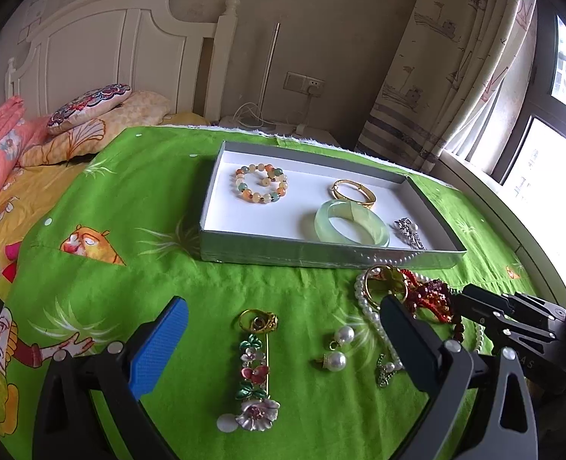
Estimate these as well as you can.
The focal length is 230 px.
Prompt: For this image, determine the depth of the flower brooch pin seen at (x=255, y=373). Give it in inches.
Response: 4.4in

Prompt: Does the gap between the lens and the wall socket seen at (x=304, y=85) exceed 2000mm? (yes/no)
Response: No

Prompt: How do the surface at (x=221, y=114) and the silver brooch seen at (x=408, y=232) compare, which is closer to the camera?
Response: The silver brooch seen at (x=408, y=232)

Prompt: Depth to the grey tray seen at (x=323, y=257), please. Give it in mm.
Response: 180mm

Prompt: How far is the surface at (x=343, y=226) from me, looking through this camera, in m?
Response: 0.240m

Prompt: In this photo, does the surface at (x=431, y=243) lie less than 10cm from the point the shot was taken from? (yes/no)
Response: No

